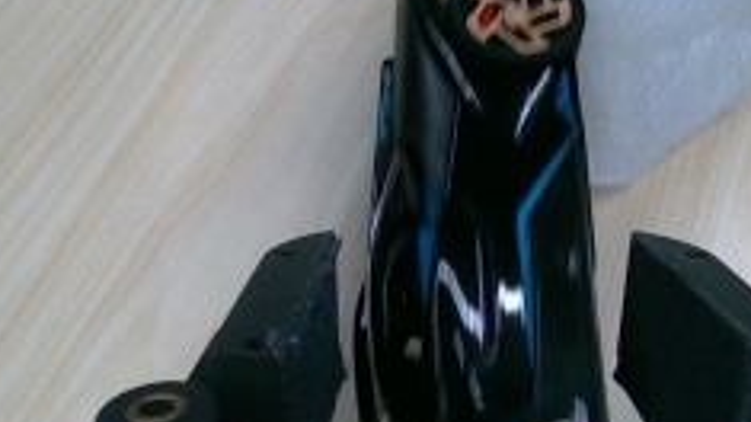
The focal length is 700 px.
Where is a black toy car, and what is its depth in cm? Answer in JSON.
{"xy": [474, 311], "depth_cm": 8.0}
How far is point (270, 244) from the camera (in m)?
0.167
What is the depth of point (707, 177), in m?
0.165
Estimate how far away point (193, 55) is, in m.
0.194
